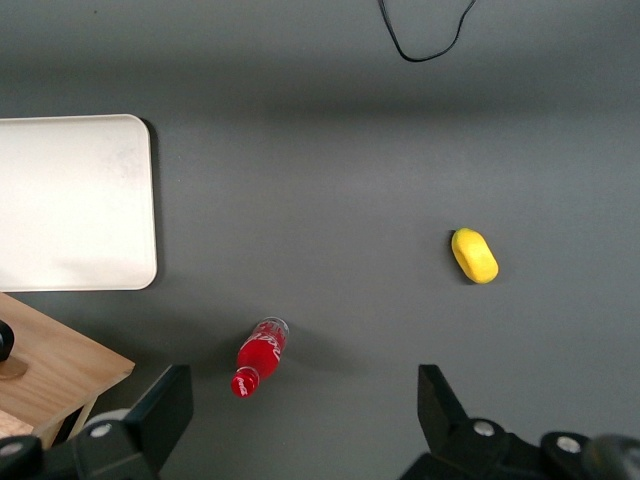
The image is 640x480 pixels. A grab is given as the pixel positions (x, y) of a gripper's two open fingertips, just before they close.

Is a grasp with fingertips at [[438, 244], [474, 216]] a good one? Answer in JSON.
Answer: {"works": false, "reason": "slips"}

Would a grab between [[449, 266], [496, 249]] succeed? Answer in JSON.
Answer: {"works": true}

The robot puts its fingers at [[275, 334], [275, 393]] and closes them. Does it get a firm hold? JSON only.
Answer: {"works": false, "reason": "misses"}

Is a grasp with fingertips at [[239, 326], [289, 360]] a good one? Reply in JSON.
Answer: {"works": false, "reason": "misses"}

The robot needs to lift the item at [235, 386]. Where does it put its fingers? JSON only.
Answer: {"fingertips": [[222, 368], [277, 372]]}

